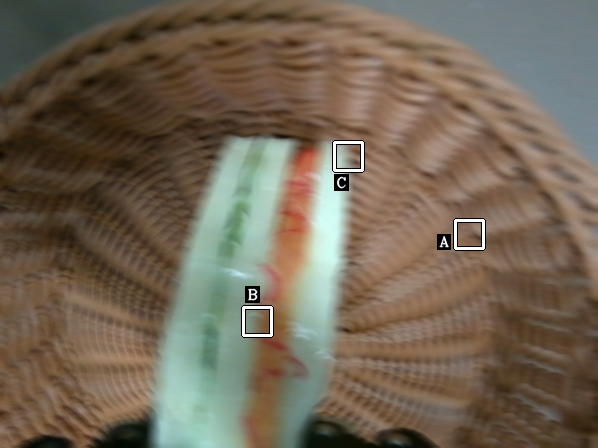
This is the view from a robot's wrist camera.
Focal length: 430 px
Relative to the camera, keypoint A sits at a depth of 19.4cm.
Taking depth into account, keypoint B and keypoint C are 9.1cm apart.
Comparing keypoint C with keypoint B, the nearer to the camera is keypoint B.
